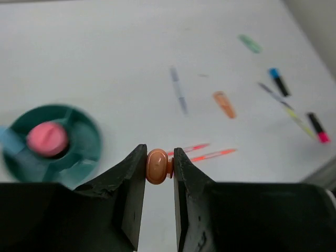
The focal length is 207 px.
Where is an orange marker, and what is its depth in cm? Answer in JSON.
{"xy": [156, 167], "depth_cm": 13.8}
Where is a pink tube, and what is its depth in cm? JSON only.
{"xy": [47, 138], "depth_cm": 27.5}
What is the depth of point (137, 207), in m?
0.112
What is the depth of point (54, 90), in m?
0.454
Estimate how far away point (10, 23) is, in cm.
47.3
